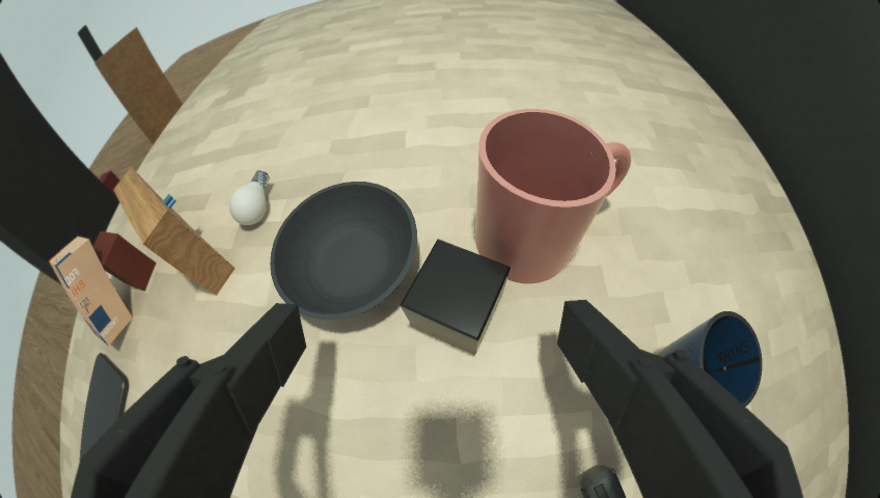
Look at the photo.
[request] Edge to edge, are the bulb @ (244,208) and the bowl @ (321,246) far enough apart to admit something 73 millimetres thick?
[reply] nope
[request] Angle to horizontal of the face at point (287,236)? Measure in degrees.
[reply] 66
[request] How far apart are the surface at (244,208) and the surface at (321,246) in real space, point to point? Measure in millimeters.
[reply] 71
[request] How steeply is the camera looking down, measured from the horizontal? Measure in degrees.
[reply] 61
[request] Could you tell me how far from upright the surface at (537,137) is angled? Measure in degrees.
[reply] 0
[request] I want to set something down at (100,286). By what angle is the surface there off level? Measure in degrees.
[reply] 90
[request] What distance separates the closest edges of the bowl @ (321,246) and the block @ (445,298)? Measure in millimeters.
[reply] 9
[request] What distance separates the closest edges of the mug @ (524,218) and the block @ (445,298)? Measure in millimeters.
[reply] 11
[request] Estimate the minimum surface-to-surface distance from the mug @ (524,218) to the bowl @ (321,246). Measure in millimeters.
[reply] 34
